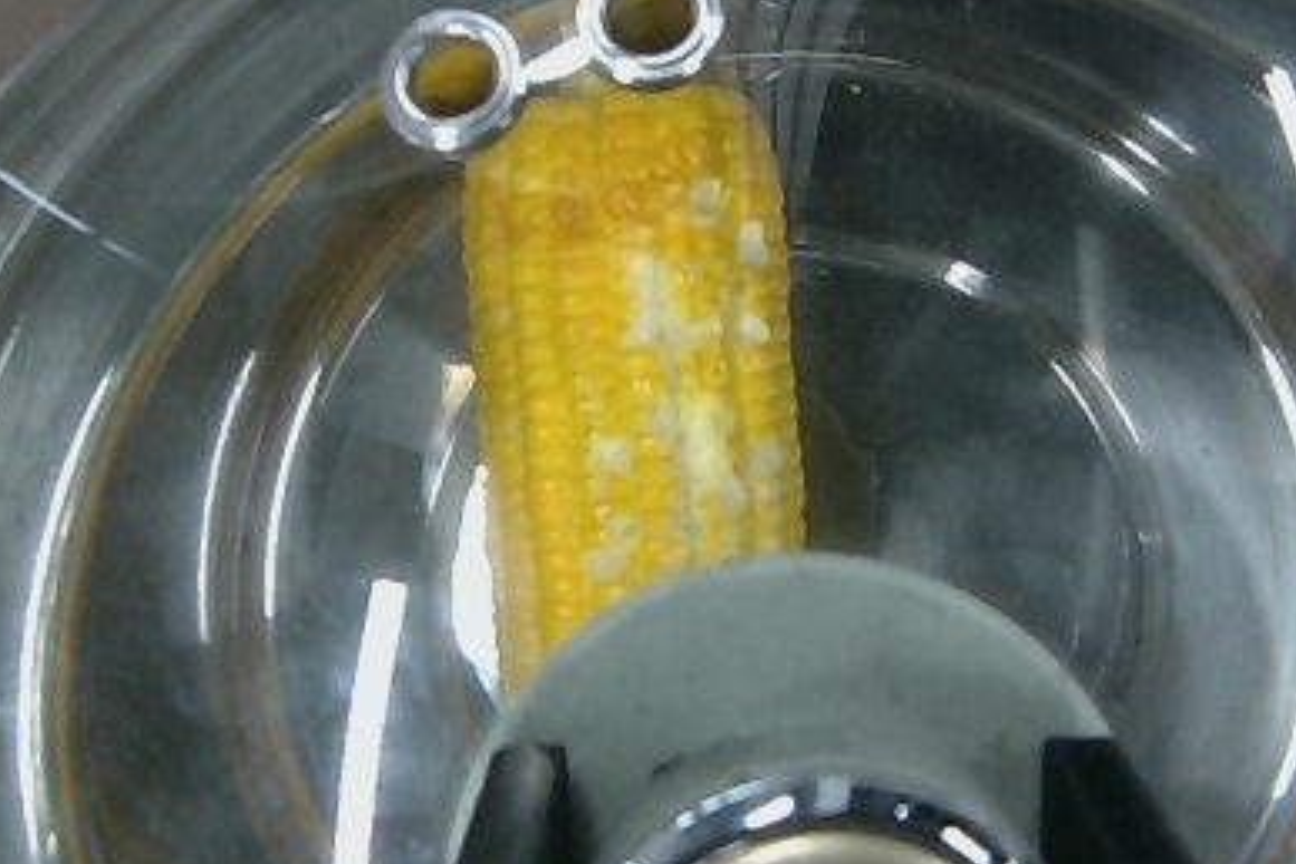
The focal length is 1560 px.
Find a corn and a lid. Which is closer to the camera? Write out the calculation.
Corn: at (624, 216), depth ~ 22.7 cm
Lid: at (1240, 329), depth ~ 25.6 cm
Comparison: 22.7 < 25.6
Answer: corn
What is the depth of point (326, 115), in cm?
20.1
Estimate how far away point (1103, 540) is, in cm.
28.4
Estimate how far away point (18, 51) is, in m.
0.324
